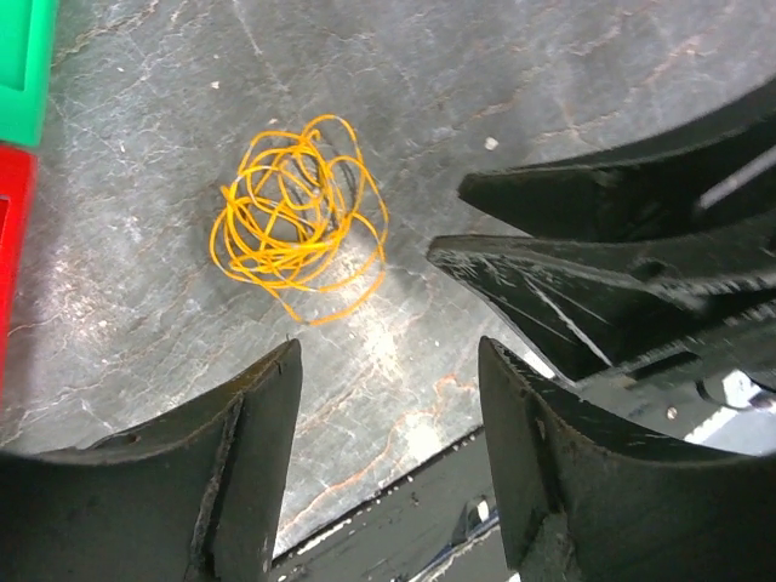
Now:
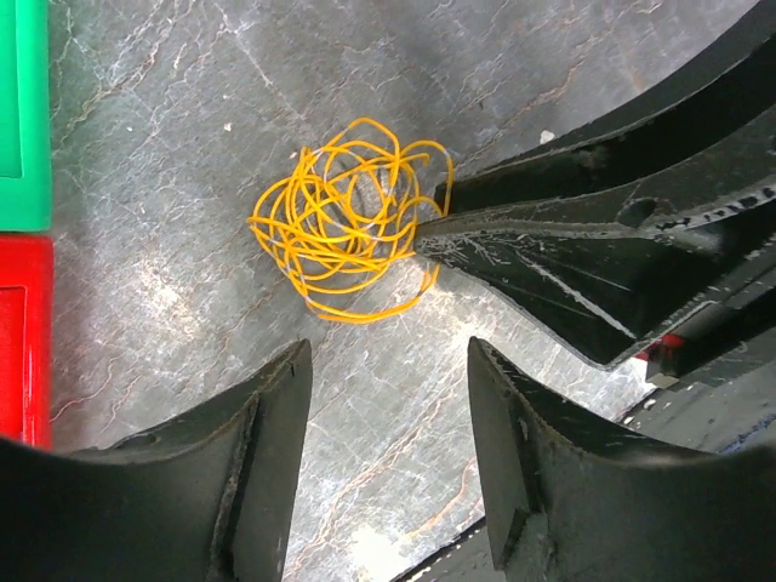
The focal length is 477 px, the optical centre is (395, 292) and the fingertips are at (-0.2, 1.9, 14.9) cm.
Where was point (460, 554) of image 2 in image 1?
[379, 509]
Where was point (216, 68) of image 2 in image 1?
[212, 29]
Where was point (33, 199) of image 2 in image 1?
[30, 114]
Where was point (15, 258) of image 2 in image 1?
[4, 169]
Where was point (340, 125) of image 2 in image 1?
[317, 102]
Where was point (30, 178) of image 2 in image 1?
[31, 94]
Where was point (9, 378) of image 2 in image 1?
out of view
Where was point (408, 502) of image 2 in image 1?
[337, 456]
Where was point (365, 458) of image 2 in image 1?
[303, 411]
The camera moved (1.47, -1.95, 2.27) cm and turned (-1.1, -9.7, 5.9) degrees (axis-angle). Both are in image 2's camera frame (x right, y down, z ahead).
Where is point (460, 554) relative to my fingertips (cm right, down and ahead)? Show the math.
Same point in image 1: (379, 509)
Lens distortion: small
With the camera's turn undone = (379, 509) rotated by (1.1, 9.7, -5.9) degrees = (482, 497)
Disparity in y = 497 - 554 = -57 px
Pixels from centre = 497 - 292 = 205 px
Depth = (focal length * move down - pixels from centre * move ahead) / disparity = (477 * (-1.95) - 205 * 2.27) / (-57) = (-930.15 - 465.35) / (-57) = -1395.5 / (-57) = 24.5 cm
Right of the camera ~ 3.4 cm
Down from the camera ~ 13.6 cm
Offset = (right, down, depth) - fingertips = (3.4, 13.6, 24.5) - (-0.2, 1.9, 14.9) = (3.6, 11.7, 9.6) cm
If I closed now, would that point be between the fingertips? no
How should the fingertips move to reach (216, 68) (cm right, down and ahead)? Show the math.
Same point in image 1: (212, 29)
Lens distortion: small
With the camera's turn undone = (212, 29) rotated by (1.1, 9.7, -5.9) degrees = (273, 47)
Disparity in x = 273 - 216 = 57 px
Pixels from centre = 273 - 395 = -122 px
Depth = (focal length * move right - pixels from centre * move ahead) / disparity = (477 * 1.47 - (-122) * 2.27) / 57 = (701.19 - (-276.94)) / 57 = 978.13 / 57 = 17.2 cm
Right of the camera = (x - centre x) * depth / focal length = (216 - 395) * 17.2 / 477 = -6.5 cm
Down from the camera = (y - centre y) * depth / focal length = (68 - 292) * 17.2 / 477 = -8.1 cm
Offset = (right, down, depth) - fingertips = (-6.5, -8.1, 17.2) - (-0.2, 1.9, 14.9) = (-6.3, -10.0, 2.3) cm
If I closed now, would that point be between the fingertips? no
